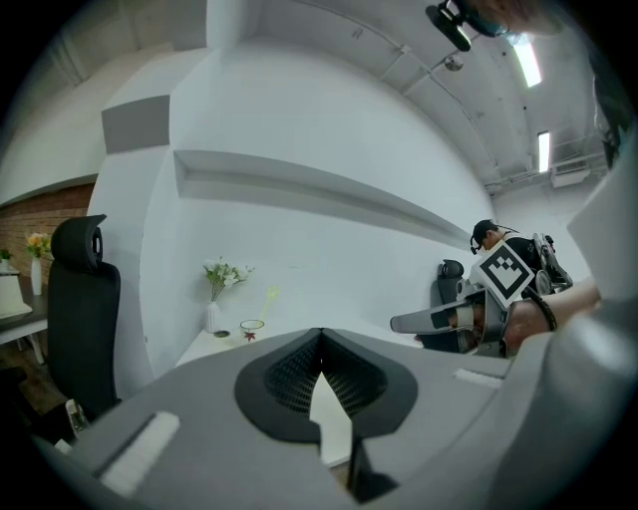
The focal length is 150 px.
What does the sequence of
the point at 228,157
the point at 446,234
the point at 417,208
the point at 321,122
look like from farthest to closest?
the point at 446,234 > the point at 417,208 > the point at 321,122 > the point at 228,157

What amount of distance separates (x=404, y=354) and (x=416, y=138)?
1610 millimetres

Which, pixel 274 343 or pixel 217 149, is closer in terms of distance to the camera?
pixel 274 343

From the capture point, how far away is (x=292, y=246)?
71.3 centimetres

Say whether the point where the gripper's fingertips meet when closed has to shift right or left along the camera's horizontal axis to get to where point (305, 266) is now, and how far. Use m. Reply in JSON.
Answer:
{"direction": "left", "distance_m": 0.076}

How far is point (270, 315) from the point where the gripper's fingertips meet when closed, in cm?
62.9

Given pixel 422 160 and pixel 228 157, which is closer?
pixel 228 157

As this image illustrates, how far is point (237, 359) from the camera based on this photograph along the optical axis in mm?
63

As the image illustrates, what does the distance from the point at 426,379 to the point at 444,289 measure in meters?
1.467

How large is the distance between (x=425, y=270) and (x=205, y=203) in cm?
154.2

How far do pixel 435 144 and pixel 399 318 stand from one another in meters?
1.946

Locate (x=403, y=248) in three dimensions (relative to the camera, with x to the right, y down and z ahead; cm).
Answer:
(60.7, -4.3, 100.6)

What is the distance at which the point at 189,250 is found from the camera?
537mm

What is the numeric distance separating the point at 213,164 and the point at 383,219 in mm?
1006

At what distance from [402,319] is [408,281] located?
991 millimetres

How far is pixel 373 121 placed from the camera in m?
0.782

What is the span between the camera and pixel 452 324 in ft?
0.452

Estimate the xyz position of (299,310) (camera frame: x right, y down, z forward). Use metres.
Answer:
(-0.096, 0.272, 0.700)

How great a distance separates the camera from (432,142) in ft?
3.706

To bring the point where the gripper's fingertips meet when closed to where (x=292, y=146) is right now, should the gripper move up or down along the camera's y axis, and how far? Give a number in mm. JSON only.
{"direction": "up", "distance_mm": 522}

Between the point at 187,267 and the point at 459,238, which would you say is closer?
the point at 187,267

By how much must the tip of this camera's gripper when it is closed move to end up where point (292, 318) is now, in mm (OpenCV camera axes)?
(-136, 254, 574)

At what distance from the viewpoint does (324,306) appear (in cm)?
75.0

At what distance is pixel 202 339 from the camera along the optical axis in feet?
1.396

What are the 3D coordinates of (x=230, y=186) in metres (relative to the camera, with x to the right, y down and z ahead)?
(-0.421, -0.323, 0.620)

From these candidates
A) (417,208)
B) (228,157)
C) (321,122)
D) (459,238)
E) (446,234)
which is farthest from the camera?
(459,238)

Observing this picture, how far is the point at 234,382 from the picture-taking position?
0.045 m
